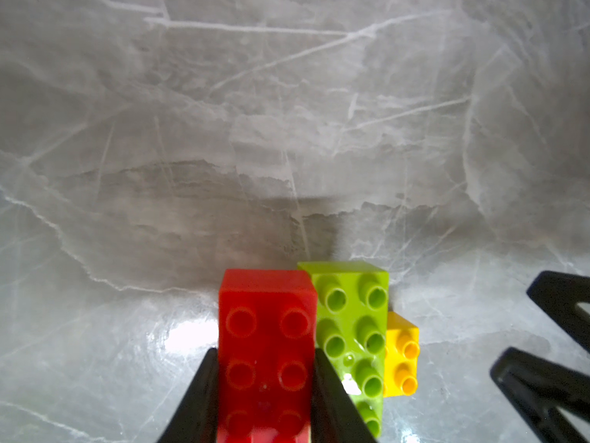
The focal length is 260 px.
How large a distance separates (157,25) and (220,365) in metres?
0.120

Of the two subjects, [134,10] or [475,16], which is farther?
[475,16]

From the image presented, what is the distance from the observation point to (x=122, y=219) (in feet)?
0.344

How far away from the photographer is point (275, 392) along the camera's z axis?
83 mm

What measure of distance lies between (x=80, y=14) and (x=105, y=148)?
46mm

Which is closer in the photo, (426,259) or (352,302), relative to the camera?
(352,302)

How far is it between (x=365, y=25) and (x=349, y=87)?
0.025 metres

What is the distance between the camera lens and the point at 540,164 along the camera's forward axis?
0.544 ft

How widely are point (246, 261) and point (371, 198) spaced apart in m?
0.070

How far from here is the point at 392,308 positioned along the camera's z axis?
0.156m

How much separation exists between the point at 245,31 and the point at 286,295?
101 mm

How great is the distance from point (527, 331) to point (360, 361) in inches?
5.69

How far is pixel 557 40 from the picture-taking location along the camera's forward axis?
6.01 inches

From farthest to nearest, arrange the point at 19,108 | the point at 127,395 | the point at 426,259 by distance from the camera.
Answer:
the point at 426,259
the point at 127,395
the point at 19,108

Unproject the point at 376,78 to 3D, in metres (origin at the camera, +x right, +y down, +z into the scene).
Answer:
(0.037, -0.063, 0.127)

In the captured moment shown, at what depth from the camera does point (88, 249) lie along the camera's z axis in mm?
103

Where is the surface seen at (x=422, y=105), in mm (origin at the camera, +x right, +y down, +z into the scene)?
(62, -54, 137)

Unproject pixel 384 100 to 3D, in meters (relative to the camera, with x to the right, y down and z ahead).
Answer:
(0.042, -0.054, 0.130)

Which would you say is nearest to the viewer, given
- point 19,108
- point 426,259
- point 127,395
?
point 19,108

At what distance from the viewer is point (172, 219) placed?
4.37 inches

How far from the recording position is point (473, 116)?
0.482 ft

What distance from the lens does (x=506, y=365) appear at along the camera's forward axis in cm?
9.8

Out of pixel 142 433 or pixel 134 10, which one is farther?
pixel 142 433
